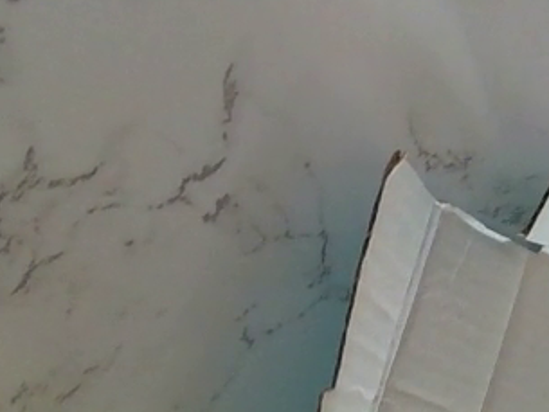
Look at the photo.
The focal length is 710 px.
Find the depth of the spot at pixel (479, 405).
0.154 m

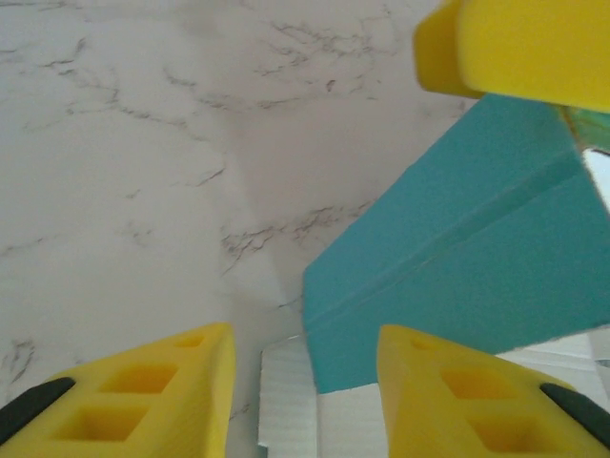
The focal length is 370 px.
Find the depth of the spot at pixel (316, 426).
0.147 m

